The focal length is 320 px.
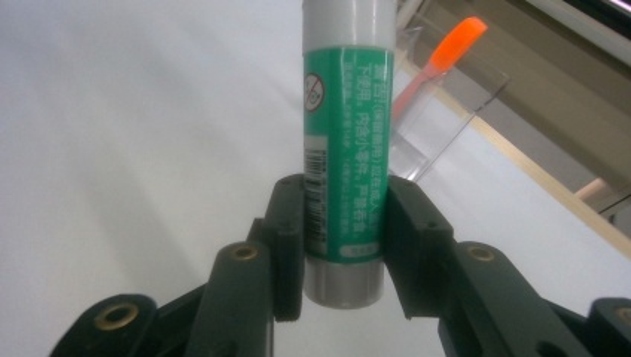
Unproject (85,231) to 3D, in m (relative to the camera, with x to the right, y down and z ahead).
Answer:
(-0.119, 0.028, 0.167)

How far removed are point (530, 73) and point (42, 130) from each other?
169.4 centimetres

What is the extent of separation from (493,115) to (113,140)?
1706 millimetres

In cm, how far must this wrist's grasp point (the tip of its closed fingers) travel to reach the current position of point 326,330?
10.1

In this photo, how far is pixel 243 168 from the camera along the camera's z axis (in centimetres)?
23.2

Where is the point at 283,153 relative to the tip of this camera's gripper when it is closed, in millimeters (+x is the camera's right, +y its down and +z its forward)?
(-34, -26, 144)

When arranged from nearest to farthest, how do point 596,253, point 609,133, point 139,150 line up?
point 139,150 → point 596,253 → point 609,133

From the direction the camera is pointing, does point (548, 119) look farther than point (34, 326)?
Yes

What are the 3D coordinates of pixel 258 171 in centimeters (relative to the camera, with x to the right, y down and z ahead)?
(-4.1, -0.5, 23.5)

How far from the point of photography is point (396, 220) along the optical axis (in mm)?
74

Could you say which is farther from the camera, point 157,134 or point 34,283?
point 157,134

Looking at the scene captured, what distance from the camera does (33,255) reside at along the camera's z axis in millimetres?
152

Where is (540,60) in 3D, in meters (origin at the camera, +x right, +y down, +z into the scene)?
(0.958, -0.502, 1.362)

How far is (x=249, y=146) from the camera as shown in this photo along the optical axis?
9.78 inches

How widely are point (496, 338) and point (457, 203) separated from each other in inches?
10.73

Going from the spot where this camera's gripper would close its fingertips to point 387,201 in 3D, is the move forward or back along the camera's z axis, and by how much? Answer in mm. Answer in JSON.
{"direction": "back", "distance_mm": 32}

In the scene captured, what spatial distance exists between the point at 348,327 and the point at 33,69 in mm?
271

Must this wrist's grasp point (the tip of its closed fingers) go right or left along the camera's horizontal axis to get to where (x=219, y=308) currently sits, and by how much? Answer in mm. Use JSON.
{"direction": "left", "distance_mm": 23}

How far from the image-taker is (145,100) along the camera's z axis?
241 mm

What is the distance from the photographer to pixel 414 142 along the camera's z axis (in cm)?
26.1

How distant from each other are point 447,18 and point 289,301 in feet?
5.898

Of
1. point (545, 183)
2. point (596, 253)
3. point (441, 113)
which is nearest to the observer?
point (441, 113)

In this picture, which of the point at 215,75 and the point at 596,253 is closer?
the point at 215,75

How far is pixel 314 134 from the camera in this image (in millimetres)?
76

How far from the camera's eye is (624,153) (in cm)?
128.9

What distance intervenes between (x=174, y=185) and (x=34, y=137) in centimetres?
8.4

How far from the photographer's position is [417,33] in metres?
0.277
